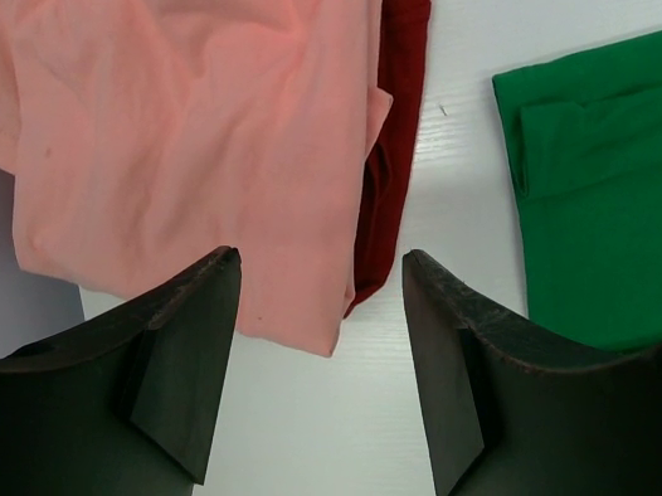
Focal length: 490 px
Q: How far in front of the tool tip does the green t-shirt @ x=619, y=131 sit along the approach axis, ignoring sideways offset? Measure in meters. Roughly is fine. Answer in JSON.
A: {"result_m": 0.10}
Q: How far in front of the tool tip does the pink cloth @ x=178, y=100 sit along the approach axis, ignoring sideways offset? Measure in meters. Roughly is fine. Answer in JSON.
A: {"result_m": 0.14}
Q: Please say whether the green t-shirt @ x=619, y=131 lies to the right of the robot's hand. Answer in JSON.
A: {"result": true}
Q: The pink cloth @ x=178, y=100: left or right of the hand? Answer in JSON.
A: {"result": "left"}
